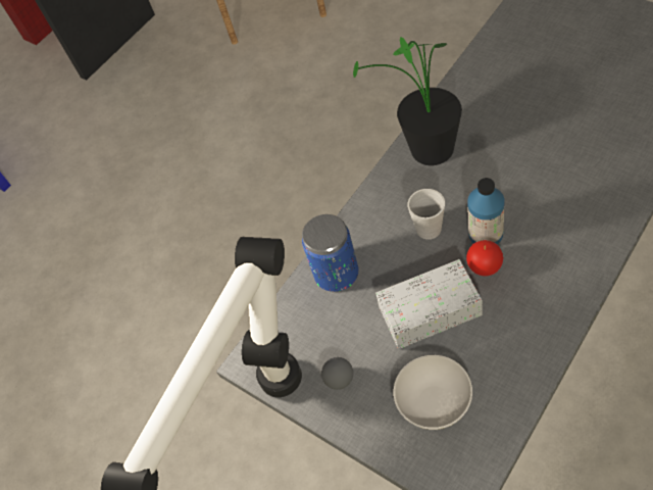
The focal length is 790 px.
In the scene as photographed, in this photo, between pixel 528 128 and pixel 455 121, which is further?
pixel 528 128

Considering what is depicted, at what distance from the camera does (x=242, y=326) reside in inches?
98.32

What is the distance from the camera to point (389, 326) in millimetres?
1416

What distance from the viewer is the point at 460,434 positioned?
4.311ft

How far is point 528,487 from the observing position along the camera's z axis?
6.817 ft

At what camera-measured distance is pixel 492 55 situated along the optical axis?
177.7 cm

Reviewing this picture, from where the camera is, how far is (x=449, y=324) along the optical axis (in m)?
1.409

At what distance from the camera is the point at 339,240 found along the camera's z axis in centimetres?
139.4

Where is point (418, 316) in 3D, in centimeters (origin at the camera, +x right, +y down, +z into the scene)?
(16.3, 12.7, 138.1)

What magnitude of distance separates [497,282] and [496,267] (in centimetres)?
3.9

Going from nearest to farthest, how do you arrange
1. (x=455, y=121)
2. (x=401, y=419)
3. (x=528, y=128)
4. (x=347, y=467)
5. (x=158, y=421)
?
(x=158, y=421) < (x=401, y=419) < (x=455, y=121) < (x=528, y=128) < (x=347, y=467)

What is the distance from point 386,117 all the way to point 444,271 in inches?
60.59

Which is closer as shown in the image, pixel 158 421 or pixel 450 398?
pixel 158 421

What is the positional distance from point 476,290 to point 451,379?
0.191 m

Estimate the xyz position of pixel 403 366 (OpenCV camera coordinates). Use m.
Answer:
(0.138, 0.218, 1.398)

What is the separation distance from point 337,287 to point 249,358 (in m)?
0.256

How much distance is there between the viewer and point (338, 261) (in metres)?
1.418
